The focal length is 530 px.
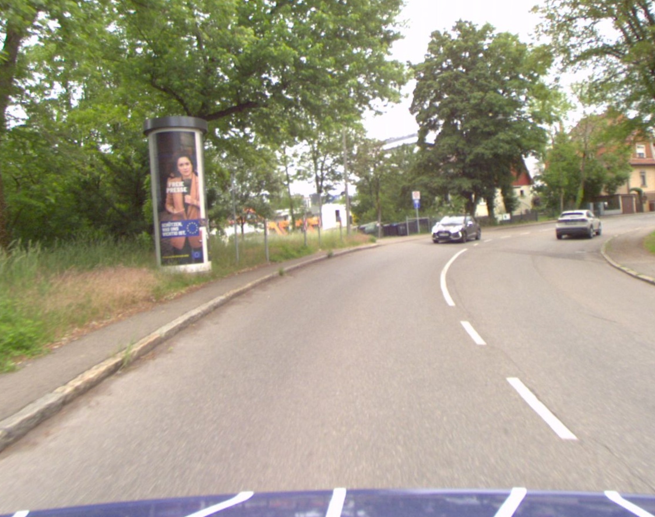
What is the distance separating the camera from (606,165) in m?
49.0

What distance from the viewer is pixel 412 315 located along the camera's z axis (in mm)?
9068

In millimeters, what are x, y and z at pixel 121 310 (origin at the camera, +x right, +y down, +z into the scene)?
(-3467, 854, 9155)

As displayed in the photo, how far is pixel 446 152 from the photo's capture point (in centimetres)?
3970

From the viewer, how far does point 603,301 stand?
1033 cm

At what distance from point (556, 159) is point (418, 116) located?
25.2 meters

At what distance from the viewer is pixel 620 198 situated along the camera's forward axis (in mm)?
52894

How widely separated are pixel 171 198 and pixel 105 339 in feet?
20.3

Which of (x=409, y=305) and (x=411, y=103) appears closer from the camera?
(x=409, y=305)

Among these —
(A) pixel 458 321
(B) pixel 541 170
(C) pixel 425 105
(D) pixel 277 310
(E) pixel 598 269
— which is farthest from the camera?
(B) pixel 541 170

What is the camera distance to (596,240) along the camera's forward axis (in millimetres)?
25514

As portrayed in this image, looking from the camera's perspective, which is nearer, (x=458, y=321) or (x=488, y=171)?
(x=458, y=321)

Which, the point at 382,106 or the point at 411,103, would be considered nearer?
the point at 382,106

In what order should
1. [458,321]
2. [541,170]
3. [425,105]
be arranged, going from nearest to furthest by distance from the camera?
[458,321]
[425,105]
[541,170]

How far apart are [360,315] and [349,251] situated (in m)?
13.4

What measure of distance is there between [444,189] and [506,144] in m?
8.74

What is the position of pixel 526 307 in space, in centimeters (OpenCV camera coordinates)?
(367, 87, 971)

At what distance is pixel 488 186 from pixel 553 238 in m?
16.3

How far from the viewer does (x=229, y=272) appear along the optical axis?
1533 cm

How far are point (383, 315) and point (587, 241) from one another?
19648mm

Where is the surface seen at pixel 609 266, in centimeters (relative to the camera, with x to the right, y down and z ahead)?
(855, 23, 1582)

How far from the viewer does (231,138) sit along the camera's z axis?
2016cm

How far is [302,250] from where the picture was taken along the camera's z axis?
2113 cm
